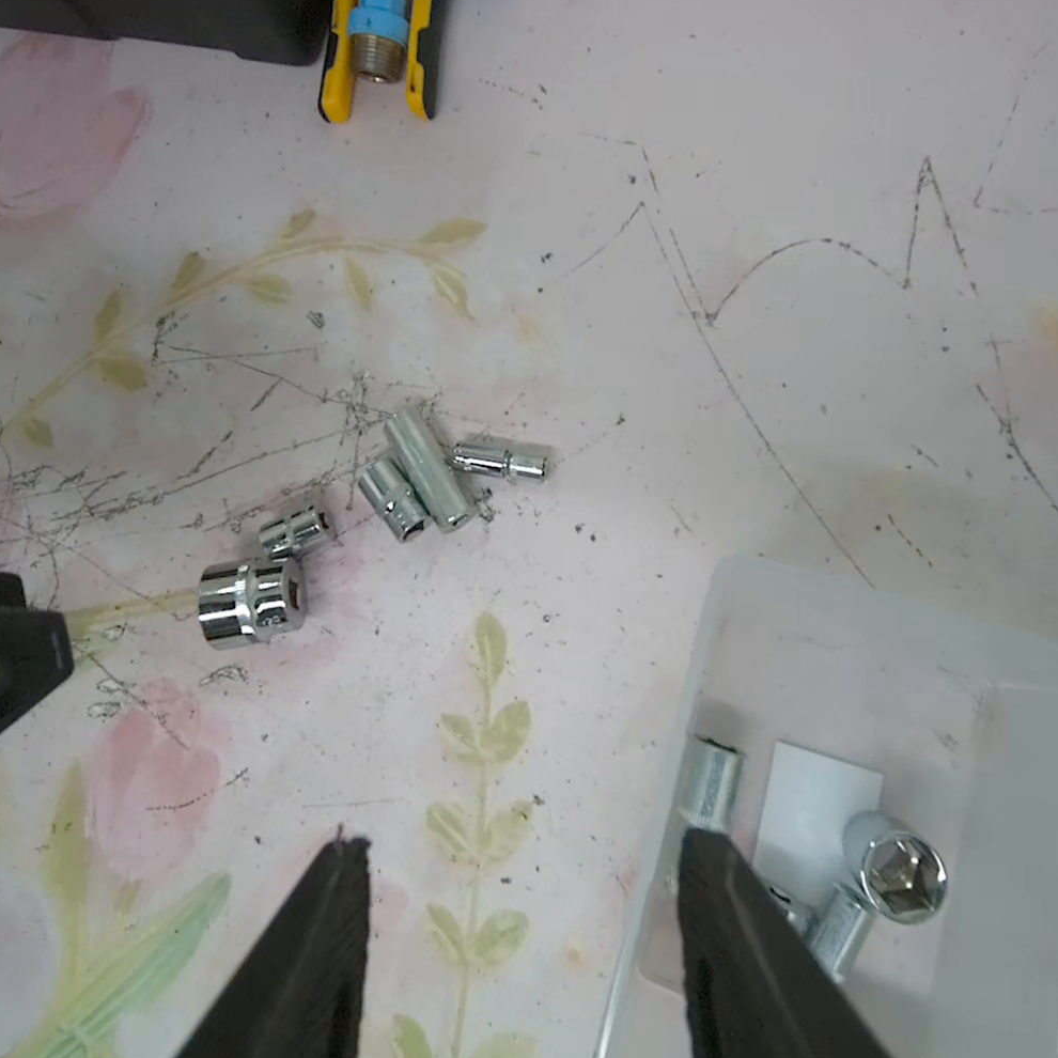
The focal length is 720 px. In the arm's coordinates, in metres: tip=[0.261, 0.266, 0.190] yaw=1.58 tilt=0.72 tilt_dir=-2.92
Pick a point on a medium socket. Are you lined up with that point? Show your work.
Medium socket: pixel (251, 593)
Where the gripper would land, going straight down: (607, 732)
Offset right in the picture ≈ -0.132 m
Offset up in the picture ≈ 0.047 m
Picture right, in the arm's axes = (cos(yaw), sin(yaw)) = (cos(1.58), sin(1.58)) = (-0.009, 1.000)
Picture up, in the arm's axes = (-sin(yaw), cos(yaw)) = (-1.000, -0.009)
Move = offset right * picture right + offset up * picture up = -0.132 * (-0.009, 1.000) + 0.047 * (-1.000, -0.009) = (-0.046, -0.132) m
Target = tip + move = (0.261, 0.266) + (-0.046, -0.132) = (0.215, 0.134) m
Length of the move = sqrt((-0.046)^2 + (-0.132)^2) = 0.140 m
Lined up (within 0.02 m)? 0.140 >= 0.02, so no
